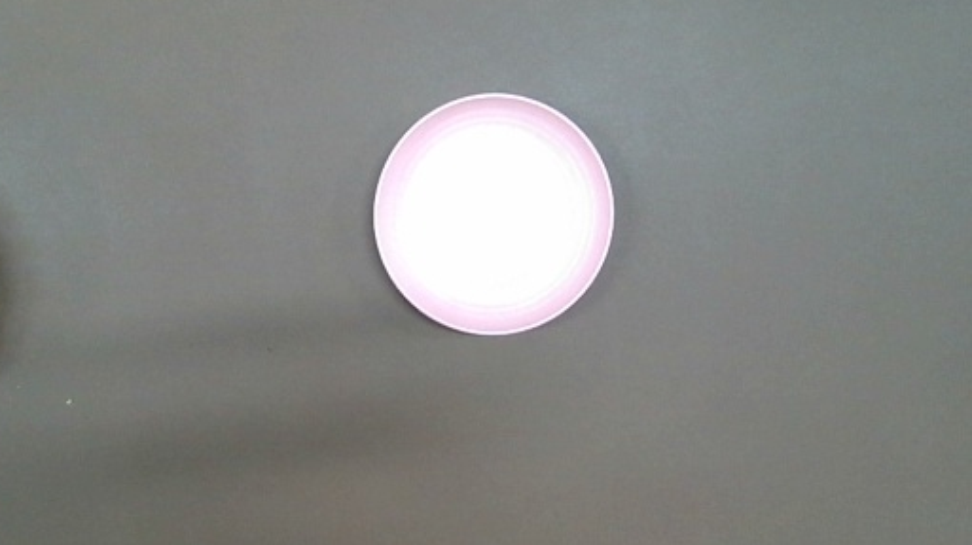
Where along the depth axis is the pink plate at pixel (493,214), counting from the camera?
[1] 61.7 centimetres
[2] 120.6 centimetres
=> [1]
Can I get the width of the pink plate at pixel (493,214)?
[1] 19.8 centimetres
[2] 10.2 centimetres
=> [1]
